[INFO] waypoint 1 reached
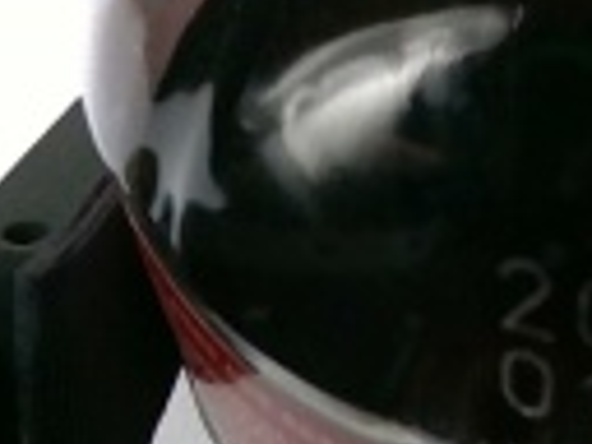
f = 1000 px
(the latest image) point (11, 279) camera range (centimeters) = 8
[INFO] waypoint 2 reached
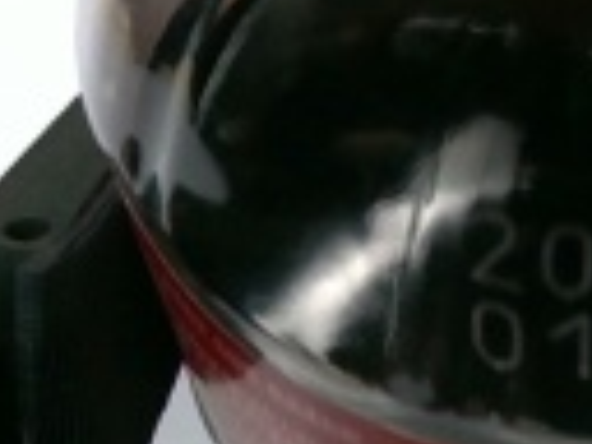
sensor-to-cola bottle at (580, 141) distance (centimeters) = 6
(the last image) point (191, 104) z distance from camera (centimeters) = 7
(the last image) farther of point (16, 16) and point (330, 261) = point (16, 16)
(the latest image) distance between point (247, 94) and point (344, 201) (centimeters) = 1
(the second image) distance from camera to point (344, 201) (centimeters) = 6
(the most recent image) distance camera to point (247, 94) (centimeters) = 7
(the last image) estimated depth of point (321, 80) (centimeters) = 6
